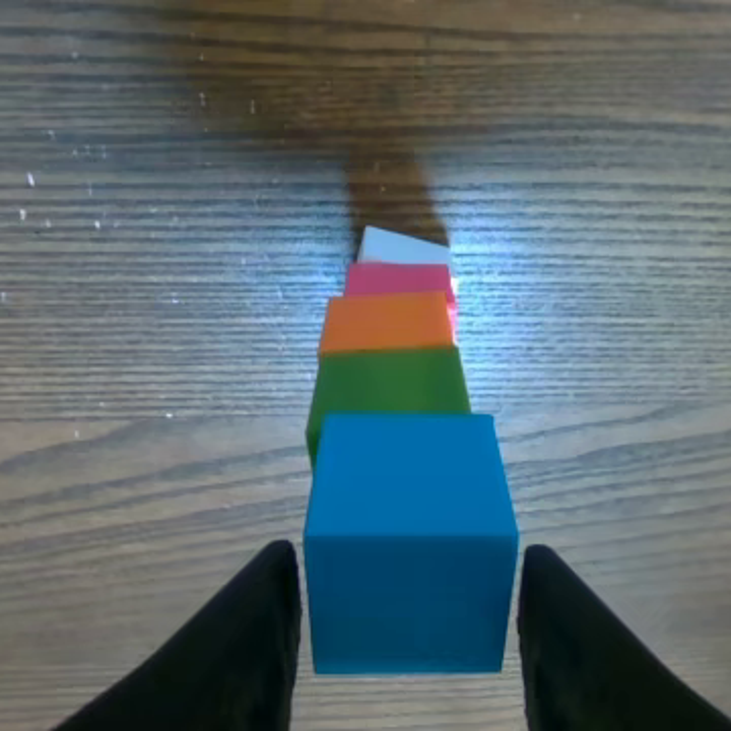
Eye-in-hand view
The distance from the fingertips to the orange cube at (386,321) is 2.1 inches.
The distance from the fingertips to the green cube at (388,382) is 1.3 inches.
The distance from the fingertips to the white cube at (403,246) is 4.4 inches.
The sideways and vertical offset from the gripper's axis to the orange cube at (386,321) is 0.2 inches to the left and 0.8 inches up.
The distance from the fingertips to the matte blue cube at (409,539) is 0.9 inches.
